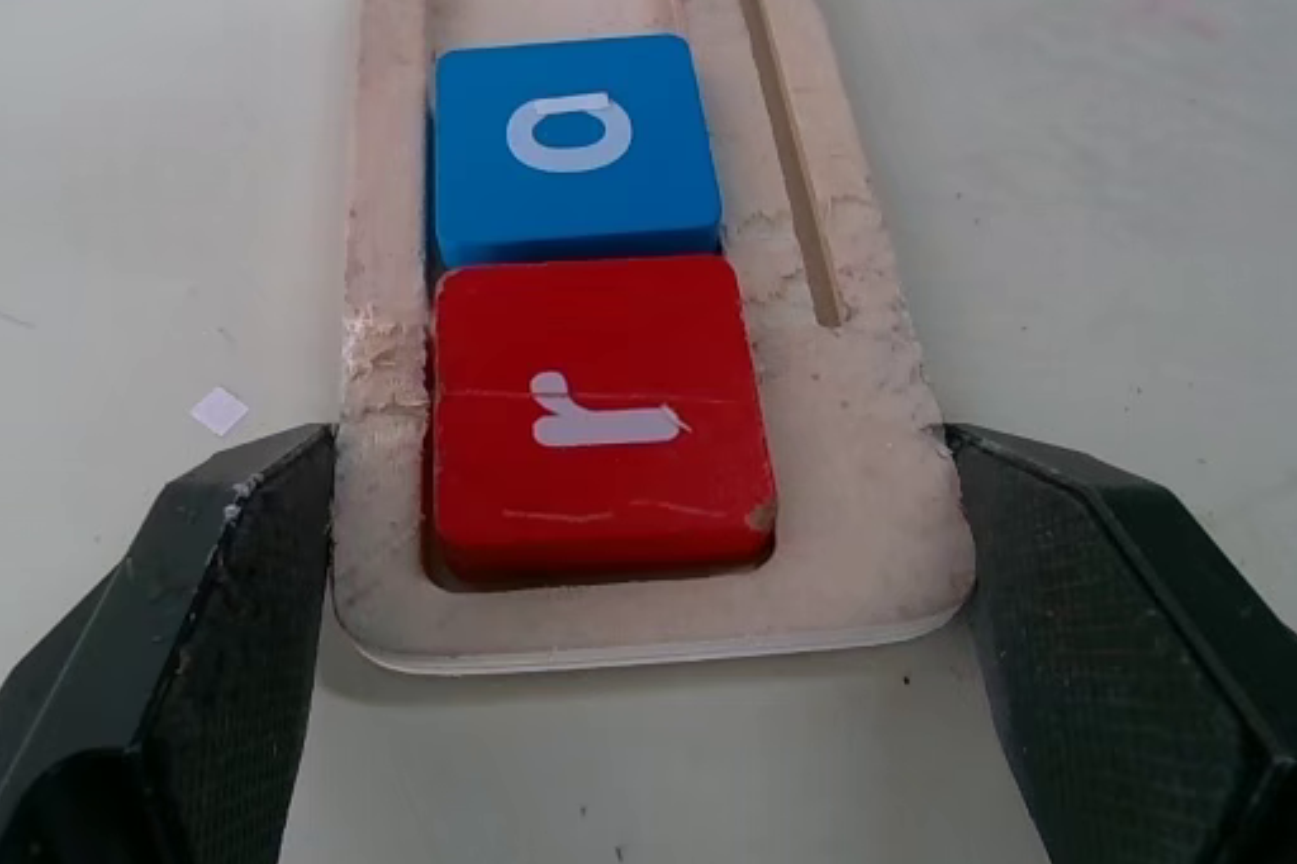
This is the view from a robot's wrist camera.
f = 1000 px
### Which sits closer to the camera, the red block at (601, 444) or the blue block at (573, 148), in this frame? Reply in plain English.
Comparing how far the red block at (601, 444) and the blue block at (573, 148) are from the camera, the nearer is the red block.

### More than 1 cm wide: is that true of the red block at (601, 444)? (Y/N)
Y

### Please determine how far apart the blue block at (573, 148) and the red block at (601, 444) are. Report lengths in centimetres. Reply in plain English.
The actual distance between the blue block at (573, 148) and the red block at (601, 444) is close to 3.7 cm.

